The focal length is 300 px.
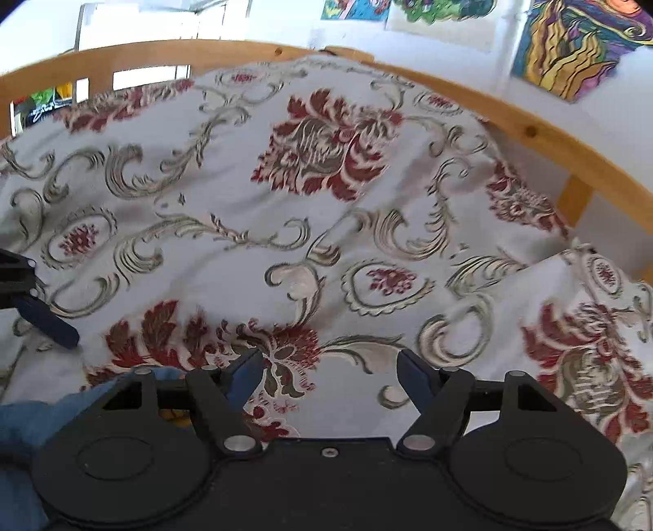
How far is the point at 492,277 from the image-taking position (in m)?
0.249

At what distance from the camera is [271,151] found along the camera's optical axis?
294 mm

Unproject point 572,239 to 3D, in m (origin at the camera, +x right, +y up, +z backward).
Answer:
(0.309, 0.052, -0.297)

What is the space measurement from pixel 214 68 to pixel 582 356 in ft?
2.084

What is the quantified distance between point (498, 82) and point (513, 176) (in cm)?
22.7

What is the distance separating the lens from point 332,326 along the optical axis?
0.210 m

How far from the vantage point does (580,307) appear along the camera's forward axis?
0.701 feet

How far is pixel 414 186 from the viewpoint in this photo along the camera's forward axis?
303 mm

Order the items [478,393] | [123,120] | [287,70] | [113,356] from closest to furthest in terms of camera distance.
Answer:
[478,393] → [113,356] → [123,120] → [287,70]

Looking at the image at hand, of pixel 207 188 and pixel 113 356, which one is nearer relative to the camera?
pixel 113 356

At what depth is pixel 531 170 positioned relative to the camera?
368 millimetres

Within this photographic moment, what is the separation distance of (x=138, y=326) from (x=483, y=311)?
24.9 centimetres

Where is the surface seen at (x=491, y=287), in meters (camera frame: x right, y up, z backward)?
(0.131, -0.006, -0.224)

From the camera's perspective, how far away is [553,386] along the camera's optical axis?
16.9 centimetres

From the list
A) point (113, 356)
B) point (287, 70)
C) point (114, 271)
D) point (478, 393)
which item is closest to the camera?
point (478, 393)

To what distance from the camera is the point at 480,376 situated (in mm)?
182

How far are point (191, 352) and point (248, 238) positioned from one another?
0.113 meters

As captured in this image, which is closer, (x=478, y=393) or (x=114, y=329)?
(x=478, y=393)

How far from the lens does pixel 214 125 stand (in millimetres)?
282

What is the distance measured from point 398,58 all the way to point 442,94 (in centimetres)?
19.6

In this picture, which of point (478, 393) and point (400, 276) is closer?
point (478, 393)

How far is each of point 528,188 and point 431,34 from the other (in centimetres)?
39.6

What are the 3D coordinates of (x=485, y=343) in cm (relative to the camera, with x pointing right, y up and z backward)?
(11.0, -4.5, -19.4)
